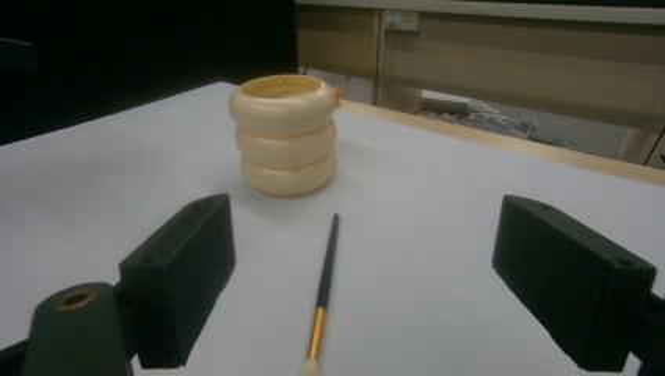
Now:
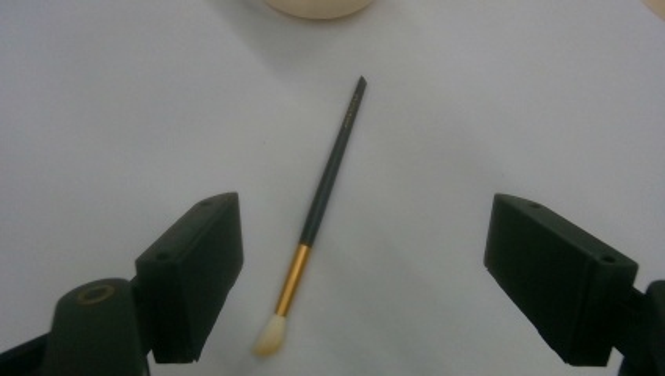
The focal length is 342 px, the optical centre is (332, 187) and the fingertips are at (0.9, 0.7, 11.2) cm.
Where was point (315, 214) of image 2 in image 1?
[324, 286]
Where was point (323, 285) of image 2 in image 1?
[344, 334]
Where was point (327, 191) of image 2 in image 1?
[329, 272]
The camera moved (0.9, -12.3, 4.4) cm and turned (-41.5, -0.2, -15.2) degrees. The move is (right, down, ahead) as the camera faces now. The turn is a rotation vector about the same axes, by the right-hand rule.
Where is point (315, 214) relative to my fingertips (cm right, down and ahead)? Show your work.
Match in image 1: (324, 286)
Lens distortion: small
Without the rotation = (324, 286) rotated by (41.5, 0.2, 15.2) degrees = (333, 22)
Shift in y = 22 − 214 = -192 px
Pixels from centre = 22 − 187 = -165 px
Depth = (focal length × move down − pixels from centre × move ahead) / shift = (342 × (-12.3) − (-165) × 4.4) / (-192) = (-4206.6 − (-726)) / (-192) = -3480.6 / (-192) = 18.1 cm
Right of the camera = (x − centre x) × depth / focal length = (315 − 332) × 18.1 / 342 = -0.9 cm
Down from the camera = (y − centre y) × depth / focal length = (214 − 187) × 18.1 / 342 = 1.4 cm
From the fingertips = (right, down, depth) − fingertips = (-0.9, 1.4, 18.1) − (0.9, 0.7, 11.2) = (-1.8, 0.7, 6.9) cm
If I closed now, would that point be between the fingertips? no
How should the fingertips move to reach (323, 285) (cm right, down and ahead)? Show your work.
Match in image 1: (344, 334)
Lens distortion: small
Without the rotation = (344, 334) rotated by (41.5, 0.2, 15.2) degrees = (341, 75)
Shift in y = 75 − 285 = -210 px
Pixels from centre = 75 − 187 = -112 px
Depth = (focal length × move down − pixels from centre × move ahead) / shift = (342 × (-12.3) − (-112) × 4.4) / (-210) = (-4206.6 − (-492.8)) / (-210) = -3713.8 / (-210) = 17.7 cm
Right of the camera = (x − centre x) × depth / focal length = (323 − 332) × 17.7 / 342 = -0.5 cm
Down from the camera = (y − centre y) × depth / focal length = (285 − 187) × 17.7 / 342 = 5.1 cm
From the fingertips = (right, down, depth) − fingertips = (-0.5, 5.1, 17.7) − (0.9, 0.7, 11.2) = (-1.4, 4.4, 6.5) cm
If I closed now, would that point be between the fingertips? no
